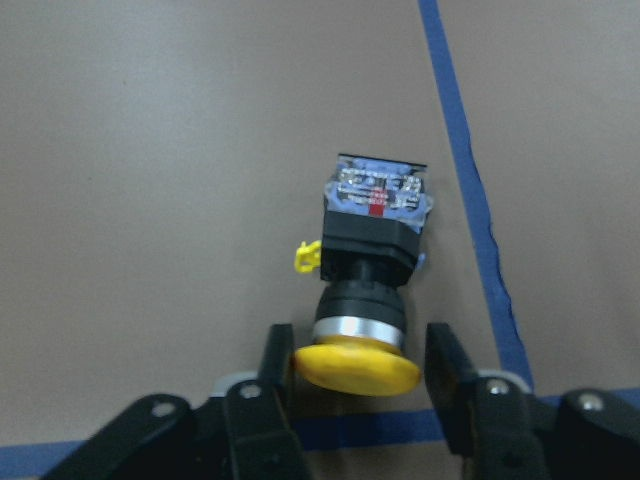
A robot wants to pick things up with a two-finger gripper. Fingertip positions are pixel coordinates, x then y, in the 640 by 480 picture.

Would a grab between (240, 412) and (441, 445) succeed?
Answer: No

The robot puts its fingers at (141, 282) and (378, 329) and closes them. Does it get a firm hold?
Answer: No

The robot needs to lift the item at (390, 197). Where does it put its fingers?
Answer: [[267, 269], [443, 289]]

